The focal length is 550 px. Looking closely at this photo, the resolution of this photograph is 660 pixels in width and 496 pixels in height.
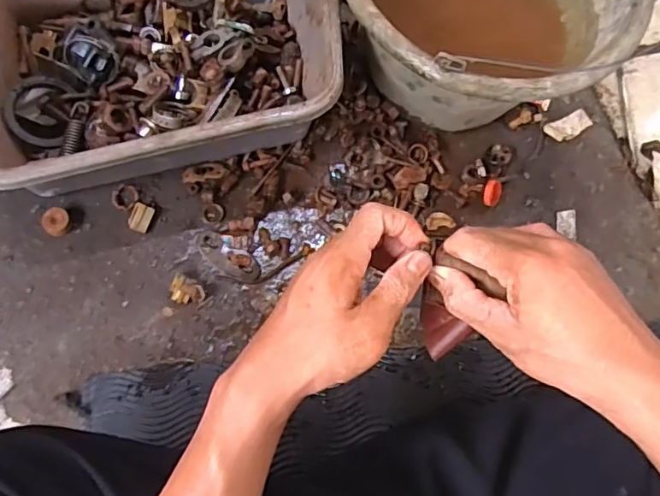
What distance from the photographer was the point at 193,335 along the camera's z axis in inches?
20.08

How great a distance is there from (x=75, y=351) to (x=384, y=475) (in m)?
0.29

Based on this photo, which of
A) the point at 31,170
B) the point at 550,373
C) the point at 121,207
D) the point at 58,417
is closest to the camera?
the point at 550,373

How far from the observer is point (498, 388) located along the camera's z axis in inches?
19.95

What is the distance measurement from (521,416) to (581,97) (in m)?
0.36

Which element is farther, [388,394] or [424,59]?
[388,394]

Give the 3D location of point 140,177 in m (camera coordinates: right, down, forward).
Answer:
(-0.190, -0.071, 0.534)

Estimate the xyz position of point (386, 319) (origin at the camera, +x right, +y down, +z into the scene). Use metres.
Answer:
(0.030, 0.039, 0.319)

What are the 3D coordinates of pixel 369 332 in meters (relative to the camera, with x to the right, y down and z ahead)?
(0.021, 0.045, 0.315)

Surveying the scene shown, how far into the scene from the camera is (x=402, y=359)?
0.53 metres

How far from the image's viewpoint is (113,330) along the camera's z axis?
50.3cm

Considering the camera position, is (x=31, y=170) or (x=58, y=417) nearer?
(x=31, y=170)

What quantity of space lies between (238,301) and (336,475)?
0.558 feet

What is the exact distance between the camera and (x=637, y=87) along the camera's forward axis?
65.8 cm

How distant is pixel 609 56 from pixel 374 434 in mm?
358

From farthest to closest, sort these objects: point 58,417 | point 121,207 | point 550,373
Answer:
1. point 121,207
2. point 58,417
3. point 550,373

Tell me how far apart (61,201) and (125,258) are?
88 mm

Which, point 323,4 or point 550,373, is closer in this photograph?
point 550,373

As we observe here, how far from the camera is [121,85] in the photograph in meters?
0.52

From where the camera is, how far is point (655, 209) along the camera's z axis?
0.60 meters

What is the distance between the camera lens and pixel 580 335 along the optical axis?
30.5 centimetres

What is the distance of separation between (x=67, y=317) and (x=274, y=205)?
21.9cm

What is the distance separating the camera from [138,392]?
487 millimetres
